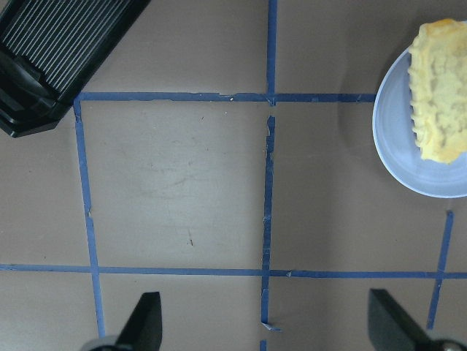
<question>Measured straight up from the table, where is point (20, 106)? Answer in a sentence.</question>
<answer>Its height is 44 millimeters.</answer>
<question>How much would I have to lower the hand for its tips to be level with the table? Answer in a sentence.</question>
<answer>I'd estimate 280 millimeters.</answer>
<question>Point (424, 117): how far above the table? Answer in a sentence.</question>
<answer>It's 45 millimeters up.</answer>
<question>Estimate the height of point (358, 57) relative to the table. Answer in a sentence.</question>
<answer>Its height is 0 millimeters.</answer>
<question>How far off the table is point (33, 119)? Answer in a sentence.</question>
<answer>Its height is 44 millimeters.</answer>
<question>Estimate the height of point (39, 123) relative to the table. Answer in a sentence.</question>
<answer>Its height is 40 millimeters.</answer>
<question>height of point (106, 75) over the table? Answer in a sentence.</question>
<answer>Its height is 0 millimeters.</answer>
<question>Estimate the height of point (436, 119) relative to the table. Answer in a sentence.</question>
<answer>Its height is 50 millimeters.</answer>
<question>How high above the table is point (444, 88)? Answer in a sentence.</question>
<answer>Its height is 55 millimeters.</answer>
